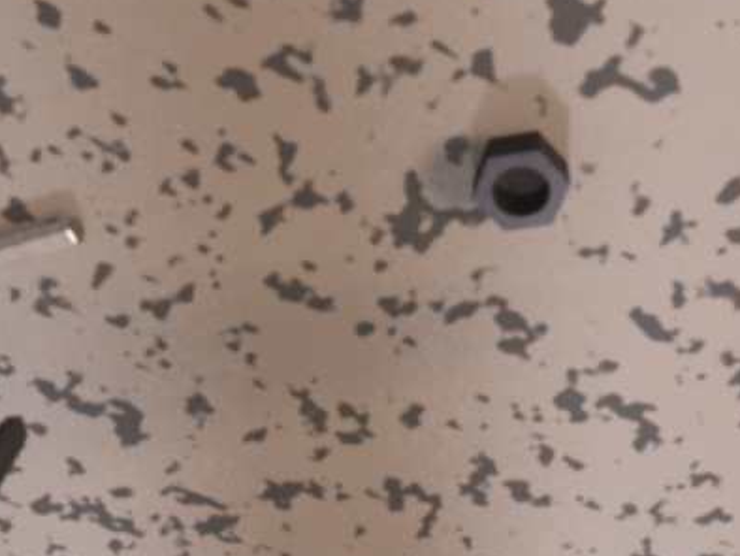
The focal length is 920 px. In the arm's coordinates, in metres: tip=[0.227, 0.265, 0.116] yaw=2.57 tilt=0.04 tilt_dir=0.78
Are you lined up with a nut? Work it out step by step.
Nut: at (520, 204)
Where the gripper would land: (442, 270)
Gap right in the image: about 0.012 m
Gap up in the image: about 0.015 m
Image right, in the arm's axes = (cos(yaw), sin(yaw)) = (cos(2.57), sin(2.57)) = (-0.841, 0.541)
Image up, in the arm's axes = (-sin(yaw), cos(yaw)) = (-0.541, -0.841)
Move = gap right * image right + gap up * image up = 0.012 * (-0.841, 0.541) + 0.015 * (-0.541, -0.841) = (-0.018, -0.006) m
Goal = tip + move = (0.227, 0.265) + (-0.018, -0.006) = (0.209, 0.259) m
Distance to move = sqrt((-0.018)^2 + (-0.006)^2) = 0.019 m
Lined up (within 0.02 m)? 0.019 < 0.02, so yes
